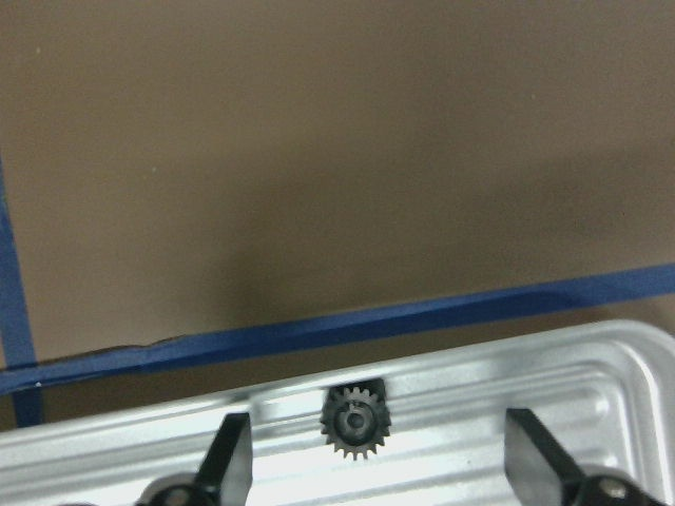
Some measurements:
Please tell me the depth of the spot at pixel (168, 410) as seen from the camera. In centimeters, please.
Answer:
15.3 centimeters
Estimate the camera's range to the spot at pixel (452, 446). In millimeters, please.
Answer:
158 millimeters
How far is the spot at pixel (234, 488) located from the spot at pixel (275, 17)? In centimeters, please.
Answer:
14.0 centimeters
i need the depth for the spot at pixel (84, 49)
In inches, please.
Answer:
6.2 inches
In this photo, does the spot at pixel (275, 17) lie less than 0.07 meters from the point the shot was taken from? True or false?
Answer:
False
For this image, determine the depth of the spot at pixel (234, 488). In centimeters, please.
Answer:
12.6 centimeters
